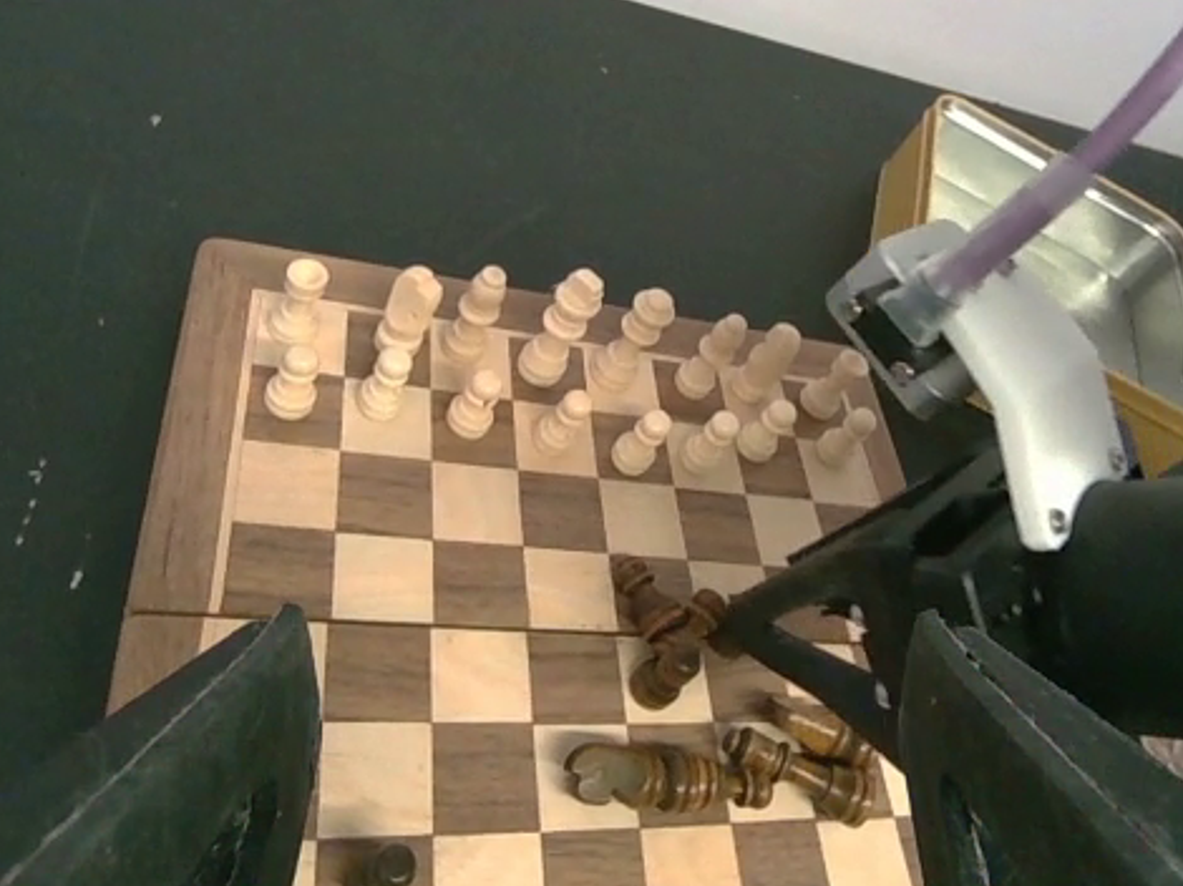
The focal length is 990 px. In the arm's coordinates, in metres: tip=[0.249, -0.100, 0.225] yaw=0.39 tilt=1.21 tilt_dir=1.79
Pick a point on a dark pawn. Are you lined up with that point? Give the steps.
Dark pawn: at (378, 884)
Spot straight below the gripper: below the picture
Gap right in the picture ≈ 0.014 m
Gap up in the picture ≈ 0.019 m
Picture right, in the arm's axes = (cos(yaw), sin(yaw)) = (cos(0.39), sin(0.39)) = (0.925, 0.380)
Picture up, in the arm's axes = (-sin(yaw), cos(yaw)) = (-0.380, 0.925)
Move = gap right × picture right + gap up × picture up = 0.014 × (0.925, 0.380) + 0.019 × (-0.380, 0.925) = (0.006, 0.023) m
New position = tip + move = (0.249, -0.100) + (0.006, 0.023) = (0.255, -0.077) m
Distance to move = √(0.006² + 0.023²) = 0.024 m
Lined up (within 0.02 m)? 0.024 ≥ 0.02, so no
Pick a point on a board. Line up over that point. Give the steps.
Board: at (444, 562)
Spot straight below the gripper: below the picture
Gap right in the picture ≈ 0.025 m
Gap up in the picture ≈ 0.115 m
Picture right, in the arm's axes = (cos(yaw), sin(yaw)) = (cos(0.39), sin(0.39)) = (0.925, 0.380)
Picture up, in the arm's axes = (-sin(yaw), cos(yaw)) = (-0.380, 0.925)
Move = gap right × picture right + gap up × picture up = 0.025 × (0.925, 0.380) + 0.115 × (-0.380, 0.925) = (-0.021, 0.116) m
New position = tip + move = (0.249, -0.100) + (-0.021, 0.116) = (0.228, 0.016) m
Distance to move = √((-0.021)² + 0.116²) = 0.118 m
Lined up before moving (within 0.02 m)? 0.118 ≥ 0.02, so no
